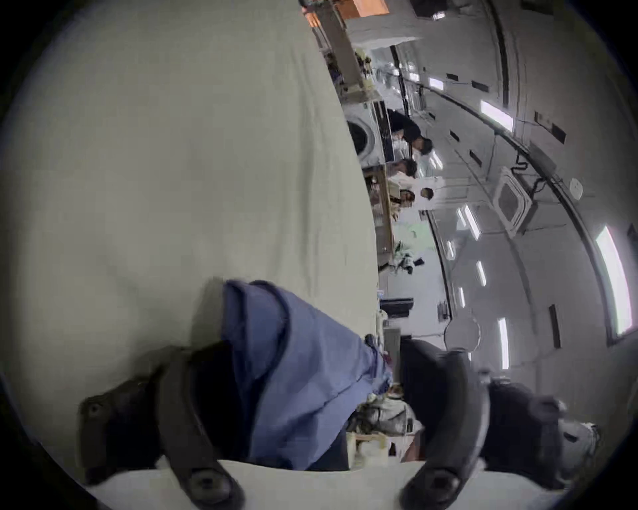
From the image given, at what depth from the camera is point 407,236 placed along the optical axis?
5351 mm

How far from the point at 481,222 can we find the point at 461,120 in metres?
4.719

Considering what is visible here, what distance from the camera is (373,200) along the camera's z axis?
2.710m

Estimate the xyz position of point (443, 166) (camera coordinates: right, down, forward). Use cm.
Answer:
(537.2, -384.2, 646.0)

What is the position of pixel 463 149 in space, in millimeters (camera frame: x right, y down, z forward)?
(6607, -4860, 6133)

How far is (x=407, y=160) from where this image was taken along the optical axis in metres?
2.077

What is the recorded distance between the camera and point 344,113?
3.811ft

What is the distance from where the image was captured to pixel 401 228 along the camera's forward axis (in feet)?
18.183

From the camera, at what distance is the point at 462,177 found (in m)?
5.669

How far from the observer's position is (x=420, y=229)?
5.370m

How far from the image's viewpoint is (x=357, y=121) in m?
1.201

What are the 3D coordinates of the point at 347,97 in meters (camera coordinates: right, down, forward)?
(0.207, -1.168, 1.072)

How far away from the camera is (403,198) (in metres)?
2.643

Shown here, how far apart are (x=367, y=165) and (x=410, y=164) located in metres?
1.010
